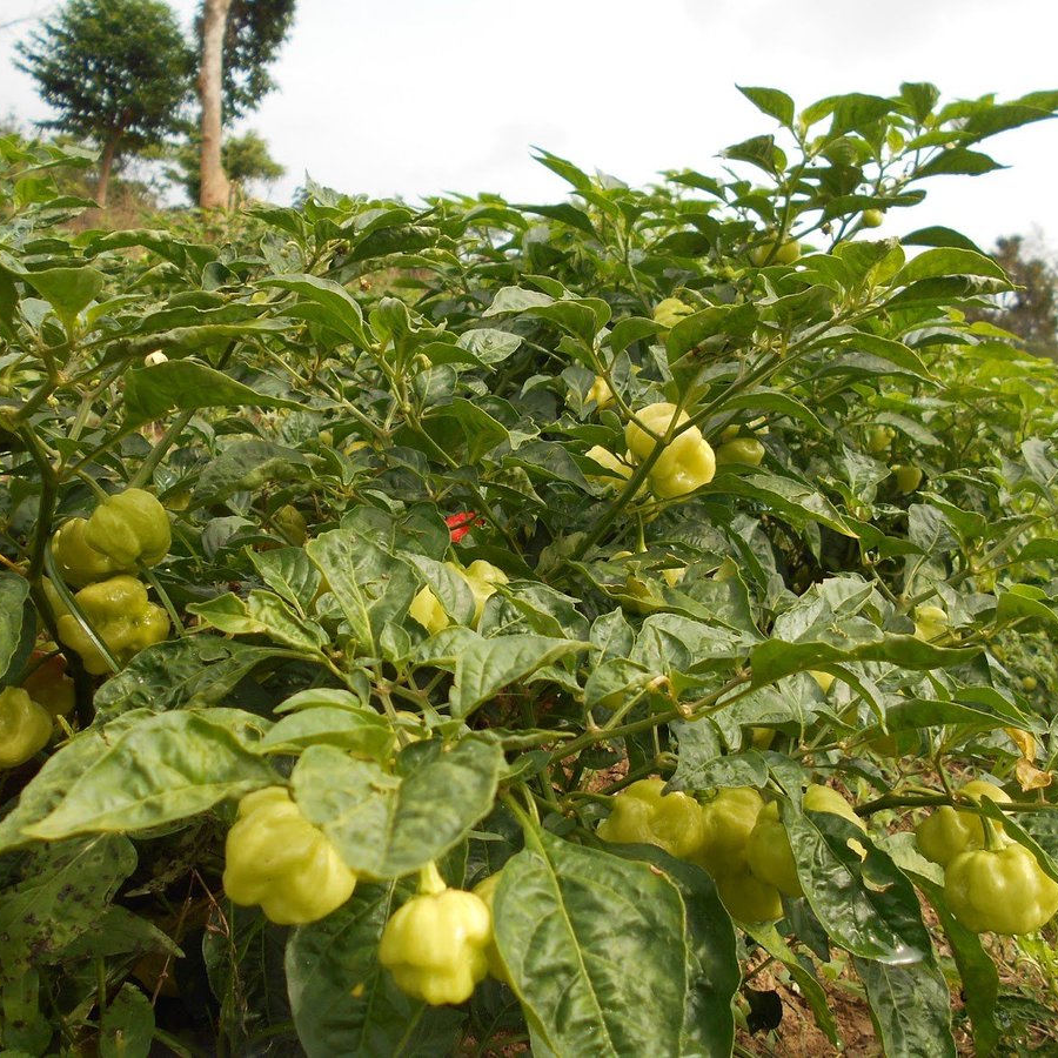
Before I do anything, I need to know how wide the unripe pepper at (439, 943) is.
3.9 centimetres.

